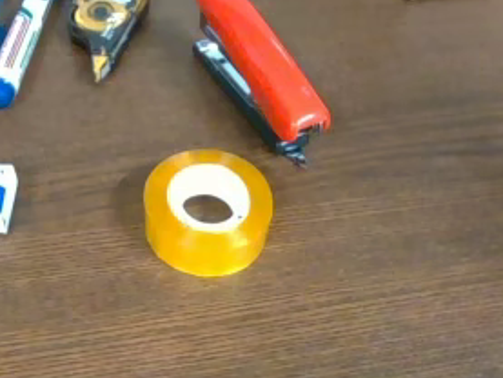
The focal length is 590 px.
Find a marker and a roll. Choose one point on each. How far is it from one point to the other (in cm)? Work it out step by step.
Marker: at (0, 86), depth: about 28.8 cm
Roll: at (202, 248), depth: about 23.5 cm
Difference across the image: about 12.7 cm
Depth difference = 28.8 - 23.5 = 5.3 cm
Distance = sqrt(difference across the image^2 + depth difference^2) = sqrt(12.7^2 + 5.3^2) = 13.8 cm
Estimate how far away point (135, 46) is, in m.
0.332
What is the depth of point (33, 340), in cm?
22.5
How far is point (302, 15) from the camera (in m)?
0.356
